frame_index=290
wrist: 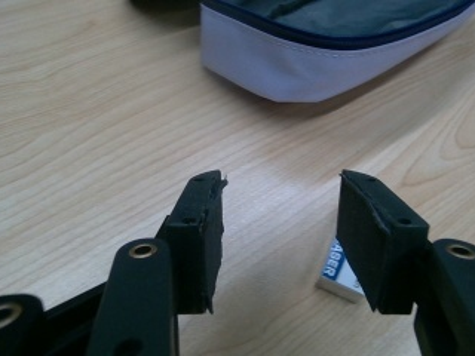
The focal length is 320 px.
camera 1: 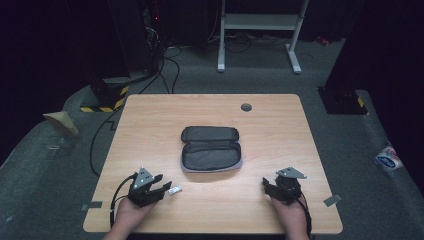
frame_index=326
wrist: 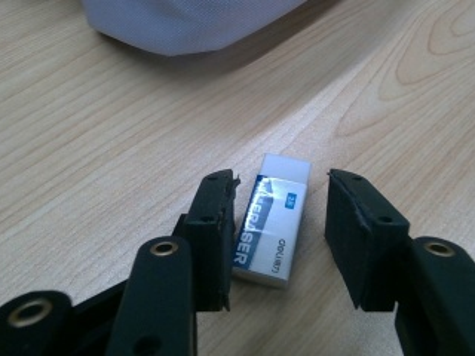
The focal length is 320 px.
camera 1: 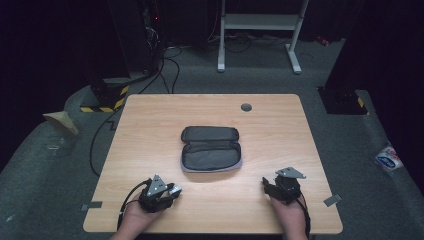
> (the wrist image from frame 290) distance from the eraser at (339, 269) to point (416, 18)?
roughly 8 inches
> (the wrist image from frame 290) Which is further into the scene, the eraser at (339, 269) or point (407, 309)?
the eraser at (339, 269)
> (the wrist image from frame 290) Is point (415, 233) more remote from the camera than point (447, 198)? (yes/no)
no
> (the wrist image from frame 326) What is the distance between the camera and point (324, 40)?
roughly 6 inches
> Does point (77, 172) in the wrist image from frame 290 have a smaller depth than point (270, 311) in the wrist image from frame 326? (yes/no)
no
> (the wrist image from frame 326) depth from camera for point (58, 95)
roughly 6 inches
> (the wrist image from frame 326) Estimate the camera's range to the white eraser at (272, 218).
roughly 4 inches
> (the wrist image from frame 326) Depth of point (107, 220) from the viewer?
roughly 5 inches
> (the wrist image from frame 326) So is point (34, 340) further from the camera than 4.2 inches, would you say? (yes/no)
no
